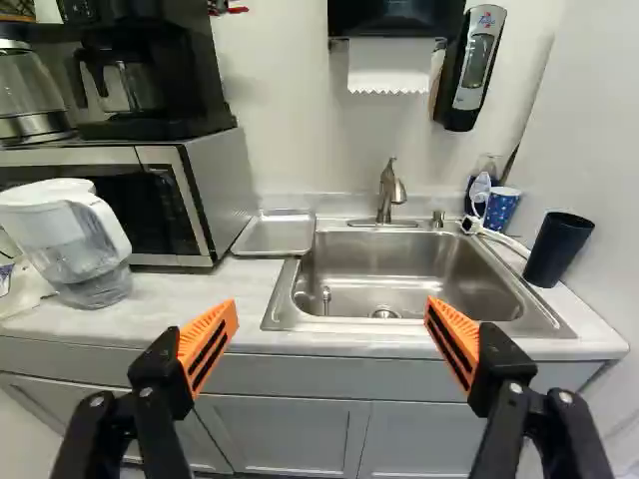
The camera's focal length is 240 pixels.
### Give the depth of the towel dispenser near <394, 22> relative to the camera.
51 centimetres

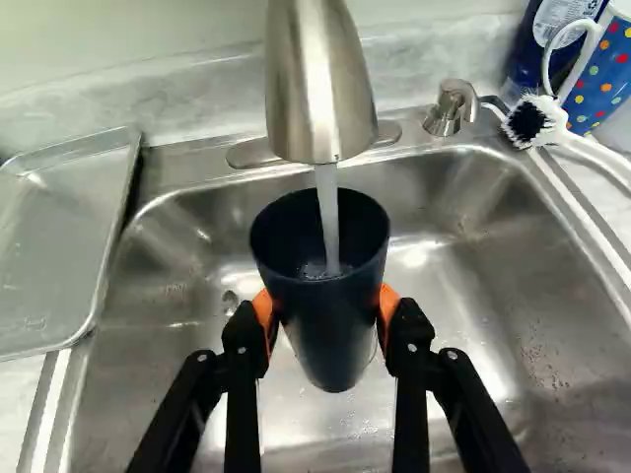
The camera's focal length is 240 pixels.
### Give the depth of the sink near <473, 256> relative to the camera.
42 centimetres

